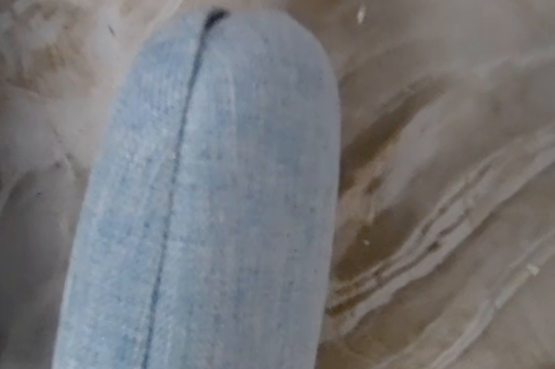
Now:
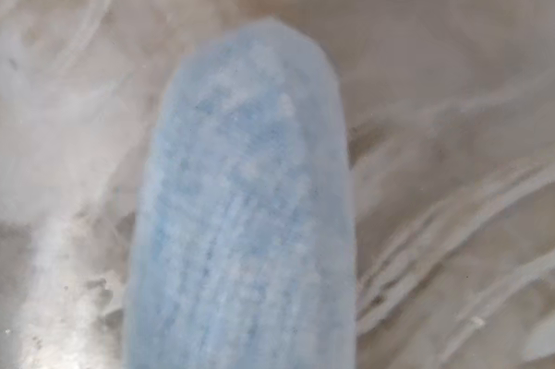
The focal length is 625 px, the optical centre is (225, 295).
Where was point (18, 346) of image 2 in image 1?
hidden
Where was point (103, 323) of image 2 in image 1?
hidden
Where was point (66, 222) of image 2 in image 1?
hidden
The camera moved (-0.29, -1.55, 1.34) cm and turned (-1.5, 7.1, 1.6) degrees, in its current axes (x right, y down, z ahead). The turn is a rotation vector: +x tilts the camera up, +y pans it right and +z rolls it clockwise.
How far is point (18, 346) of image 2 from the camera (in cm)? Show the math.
Match in image 1: hidden, so can't triangulate
Depth: about 12.7 cm
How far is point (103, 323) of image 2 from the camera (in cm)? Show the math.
Match in image 1: hidden, so can't triangulate
Depth: about 12.6 cm
